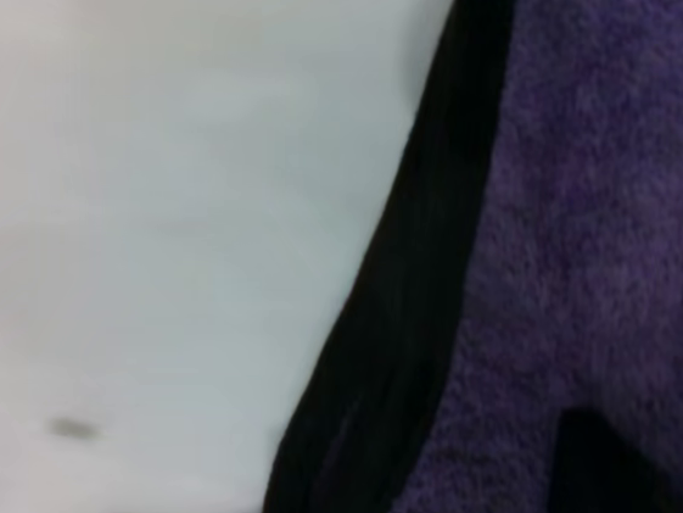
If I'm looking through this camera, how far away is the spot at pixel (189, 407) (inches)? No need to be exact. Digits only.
6
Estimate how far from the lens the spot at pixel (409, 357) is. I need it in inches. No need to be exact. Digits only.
5
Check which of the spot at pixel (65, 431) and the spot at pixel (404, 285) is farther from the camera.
spot at pixel (65, 431)
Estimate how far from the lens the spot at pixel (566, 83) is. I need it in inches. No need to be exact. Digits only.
4
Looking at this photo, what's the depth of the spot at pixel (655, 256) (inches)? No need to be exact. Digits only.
4
